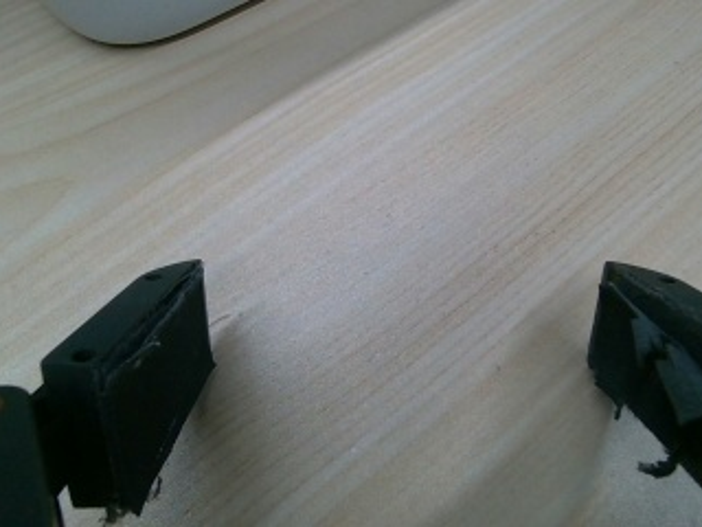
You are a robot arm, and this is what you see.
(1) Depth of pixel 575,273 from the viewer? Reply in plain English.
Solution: From the lens, pixel 575,273 is about 111 millimetres away.
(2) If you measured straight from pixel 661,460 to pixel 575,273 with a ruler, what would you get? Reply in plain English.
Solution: In the real scene, pixel 661,460 and pixel 575,273 are separated by 42 millimetres, point to point.
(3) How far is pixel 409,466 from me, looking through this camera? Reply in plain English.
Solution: Pixel 409,466 appears at a camera distance of 93 millimetres.
